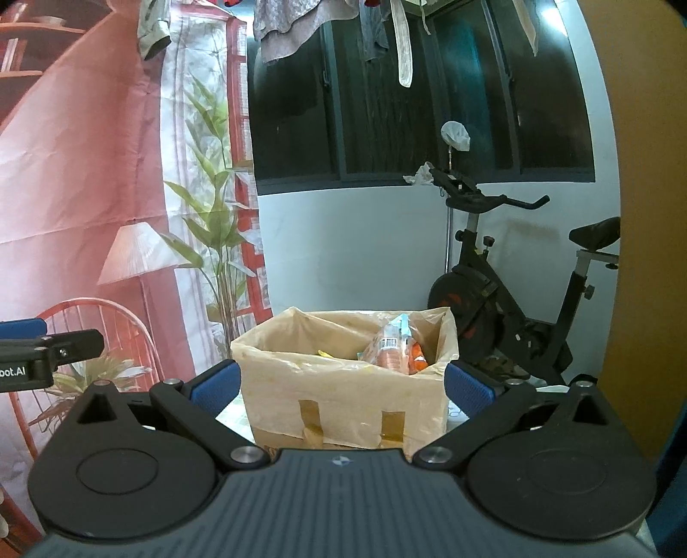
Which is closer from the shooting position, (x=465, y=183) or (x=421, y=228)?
(x=465, y=183)

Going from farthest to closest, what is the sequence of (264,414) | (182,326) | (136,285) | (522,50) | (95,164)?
(522,50) → (182,326) → (136,285) → (95,164) → (264,414)

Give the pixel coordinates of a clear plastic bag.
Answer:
[343, 386]

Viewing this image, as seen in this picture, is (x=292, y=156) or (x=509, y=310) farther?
(x=292, y=156)

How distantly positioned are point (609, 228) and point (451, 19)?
177.5cm

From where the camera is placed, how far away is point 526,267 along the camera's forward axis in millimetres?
1390

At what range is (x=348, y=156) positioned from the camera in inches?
63.43

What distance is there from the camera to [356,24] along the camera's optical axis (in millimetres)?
1516

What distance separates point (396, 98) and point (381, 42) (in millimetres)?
726

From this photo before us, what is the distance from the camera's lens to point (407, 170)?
5.835 ft

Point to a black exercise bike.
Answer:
(515, 300)

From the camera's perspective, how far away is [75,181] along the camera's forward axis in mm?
459

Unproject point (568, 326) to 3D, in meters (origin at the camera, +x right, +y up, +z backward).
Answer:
(0.869, -0.164, -0.991)

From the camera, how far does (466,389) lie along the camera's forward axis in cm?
9.7

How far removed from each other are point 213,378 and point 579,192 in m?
1.49

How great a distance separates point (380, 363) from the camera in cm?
39.0

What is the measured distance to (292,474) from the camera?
50 mm

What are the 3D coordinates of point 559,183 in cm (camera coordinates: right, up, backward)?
(97.2, 44.6, -113.5)

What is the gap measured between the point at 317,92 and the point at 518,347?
161.0 cm
